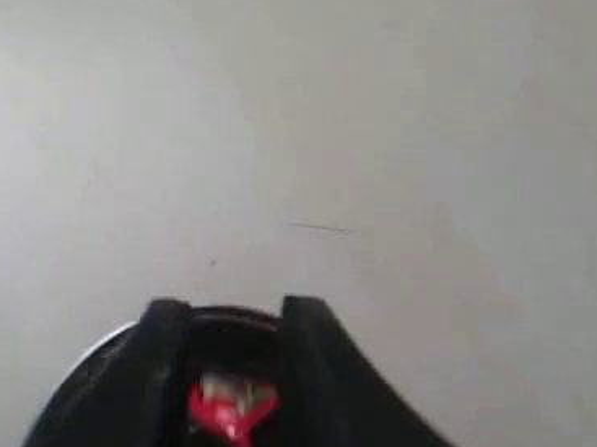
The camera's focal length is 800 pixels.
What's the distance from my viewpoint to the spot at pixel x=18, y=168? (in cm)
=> around 25.0 cm
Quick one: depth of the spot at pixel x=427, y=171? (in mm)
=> around 255 mm
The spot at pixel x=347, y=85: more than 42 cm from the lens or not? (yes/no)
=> no
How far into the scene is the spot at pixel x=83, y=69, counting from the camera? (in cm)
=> around 26.6 cm
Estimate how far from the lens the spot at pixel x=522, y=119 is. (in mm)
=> around 264 mm
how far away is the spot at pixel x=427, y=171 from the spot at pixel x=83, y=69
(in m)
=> around 0.120 m
